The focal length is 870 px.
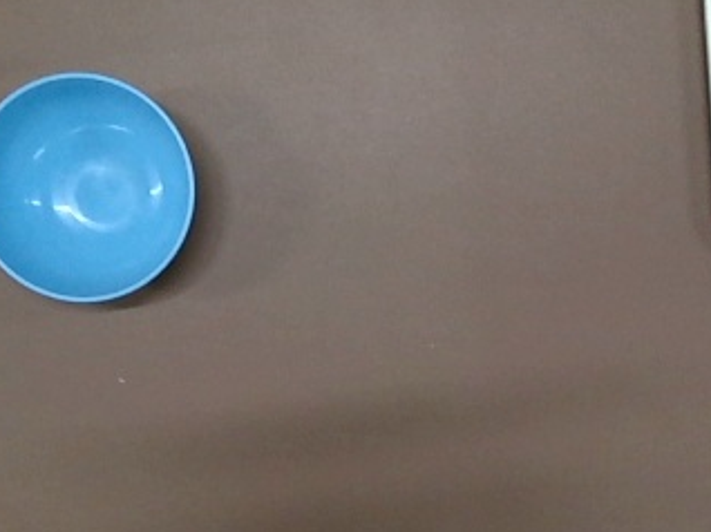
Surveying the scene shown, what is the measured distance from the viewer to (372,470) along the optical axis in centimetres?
57.6

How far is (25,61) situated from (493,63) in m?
0.30

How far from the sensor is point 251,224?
0.57 meters

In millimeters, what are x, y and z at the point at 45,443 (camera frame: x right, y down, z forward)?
(-207, 119, 578)

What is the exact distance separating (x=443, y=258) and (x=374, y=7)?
0.546 ft

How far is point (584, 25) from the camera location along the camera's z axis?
56.0 cm

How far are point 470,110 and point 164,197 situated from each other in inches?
8.01

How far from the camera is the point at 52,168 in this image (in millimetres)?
549

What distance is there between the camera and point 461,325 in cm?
57.1

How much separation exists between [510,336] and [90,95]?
30.4 cm

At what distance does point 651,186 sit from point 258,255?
26.1cm

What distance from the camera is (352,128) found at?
565 mm

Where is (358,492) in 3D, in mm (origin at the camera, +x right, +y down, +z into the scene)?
(2, 153, 577)

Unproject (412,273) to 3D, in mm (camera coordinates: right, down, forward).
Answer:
(38, 6, 569)

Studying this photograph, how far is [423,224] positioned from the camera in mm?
568

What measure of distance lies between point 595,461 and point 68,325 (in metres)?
0.36

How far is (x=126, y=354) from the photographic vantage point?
574 mm

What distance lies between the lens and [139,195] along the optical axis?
1.827 feet
